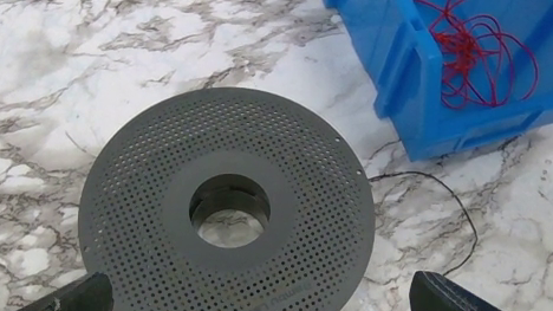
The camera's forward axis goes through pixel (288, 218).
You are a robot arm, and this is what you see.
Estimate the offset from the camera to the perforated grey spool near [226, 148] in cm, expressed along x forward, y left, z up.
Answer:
(36.5, 4.4, 5.0)
